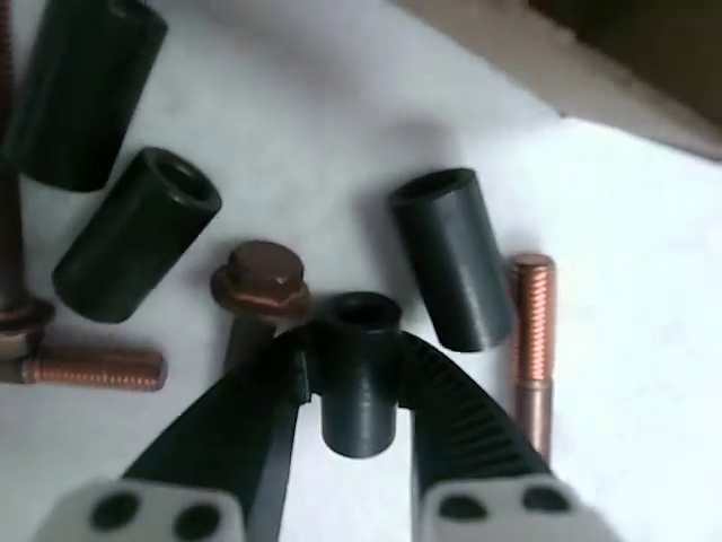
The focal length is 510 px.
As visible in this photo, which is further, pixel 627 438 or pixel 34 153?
pixel 627 438

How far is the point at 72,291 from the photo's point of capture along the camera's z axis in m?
0.10

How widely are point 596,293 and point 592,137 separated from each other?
34mm

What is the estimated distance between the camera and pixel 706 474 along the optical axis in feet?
0.44

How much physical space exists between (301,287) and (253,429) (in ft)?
0.10

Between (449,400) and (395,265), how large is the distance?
0.099 feet

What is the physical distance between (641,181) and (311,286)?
0.233ft

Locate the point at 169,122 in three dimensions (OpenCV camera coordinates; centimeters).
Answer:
(-3.9, -2.9, 9.9)

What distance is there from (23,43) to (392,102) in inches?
2.71

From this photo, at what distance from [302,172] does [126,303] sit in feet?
0.14

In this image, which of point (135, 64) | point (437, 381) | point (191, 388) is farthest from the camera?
point (191, 388)

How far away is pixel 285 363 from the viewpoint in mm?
110

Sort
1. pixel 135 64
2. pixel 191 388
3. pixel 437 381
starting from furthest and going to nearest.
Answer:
pixel 191 388, pixel 437 381, pixel 135 64

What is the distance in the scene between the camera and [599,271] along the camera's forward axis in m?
0.11

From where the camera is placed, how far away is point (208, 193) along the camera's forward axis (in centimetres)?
9.8

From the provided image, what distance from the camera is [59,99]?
0.09 metres

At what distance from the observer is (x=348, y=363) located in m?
0.11

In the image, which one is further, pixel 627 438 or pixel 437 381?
pixel 627 438

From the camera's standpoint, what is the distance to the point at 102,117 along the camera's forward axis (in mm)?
85

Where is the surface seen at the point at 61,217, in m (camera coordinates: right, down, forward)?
(-0.066, -0.011, 0.108)

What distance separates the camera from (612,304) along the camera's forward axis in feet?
0.37

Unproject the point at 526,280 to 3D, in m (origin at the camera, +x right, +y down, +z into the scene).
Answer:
(0.032, 0.002, 0.105)

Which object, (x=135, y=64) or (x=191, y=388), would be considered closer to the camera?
(x=135, y=64)
